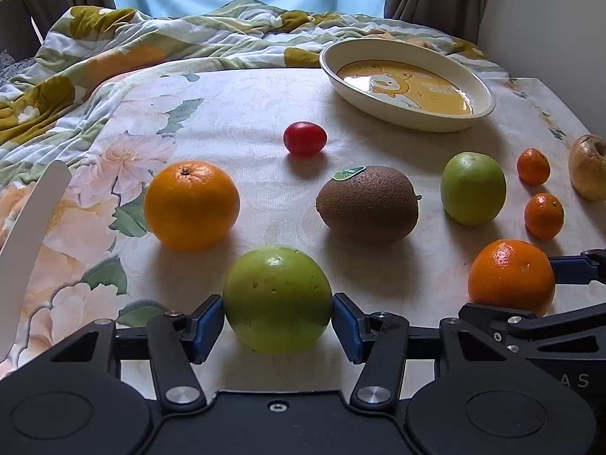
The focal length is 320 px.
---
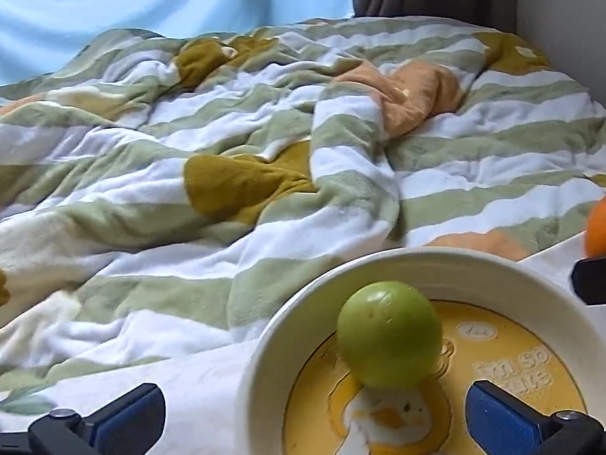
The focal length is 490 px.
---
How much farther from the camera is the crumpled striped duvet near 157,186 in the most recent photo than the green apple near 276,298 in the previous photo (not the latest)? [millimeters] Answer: 464 millimetres
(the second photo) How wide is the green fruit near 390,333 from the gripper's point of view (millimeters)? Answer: 50 millimetres
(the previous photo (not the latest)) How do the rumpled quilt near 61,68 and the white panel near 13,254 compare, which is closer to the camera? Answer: the white panel
